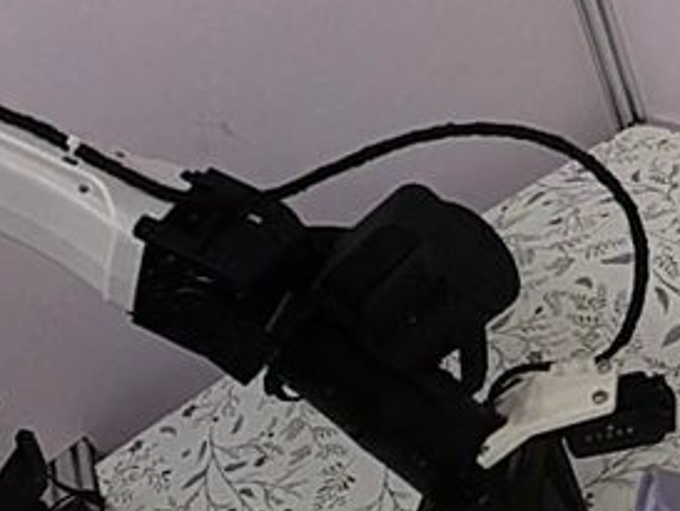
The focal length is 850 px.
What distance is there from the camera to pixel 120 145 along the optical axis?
0.820 m

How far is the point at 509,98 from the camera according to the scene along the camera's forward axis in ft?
3.103

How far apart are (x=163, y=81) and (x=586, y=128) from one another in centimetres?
50.0

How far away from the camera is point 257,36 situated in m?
0.838

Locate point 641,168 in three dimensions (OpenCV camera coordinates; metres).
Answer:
(0.307, -0.094, 0.835)

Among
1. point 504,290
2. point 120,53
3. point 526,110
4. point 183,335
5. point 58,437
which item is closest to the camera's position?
point 504,290

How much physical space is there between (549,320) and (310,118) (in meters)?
0.345

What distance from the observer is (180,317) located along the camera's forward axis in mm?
393

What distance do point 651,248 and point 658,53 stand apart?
0.975ft

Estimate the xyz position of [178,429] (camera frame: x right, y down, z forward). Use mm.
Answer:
(-158, 163, 799)

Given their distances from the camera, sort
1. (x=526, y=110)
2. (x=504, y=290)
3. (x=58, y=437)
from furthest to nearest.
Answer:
(x=526, y=110) → (x=58, y=437) → (x=504, y=290)

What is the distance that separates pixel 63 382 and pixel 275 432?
27.6 centimetres

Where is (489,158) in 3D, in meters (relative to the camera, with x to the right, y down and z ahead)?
(0.167, -0.111, 0.951)

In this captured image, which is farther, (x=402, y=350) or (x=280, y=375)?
(x=280, y=375)

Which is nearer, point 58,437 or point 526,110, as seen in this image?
point 58,437

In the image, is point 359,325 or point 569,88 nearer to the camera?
point 359,325

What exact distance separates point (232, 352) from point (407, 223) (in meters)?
0.104

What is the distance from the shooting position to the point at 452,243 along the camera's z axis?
1.204ft

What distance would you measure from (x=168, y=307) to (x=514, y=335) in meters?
0.366

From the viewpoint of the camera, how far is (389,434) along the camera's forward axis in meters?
0.405

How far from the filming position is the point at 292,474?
0.650 meters

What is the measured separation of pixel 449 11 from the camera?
89.7 centimetres

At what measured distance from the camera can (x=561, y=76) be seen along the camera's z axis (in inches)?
37.88
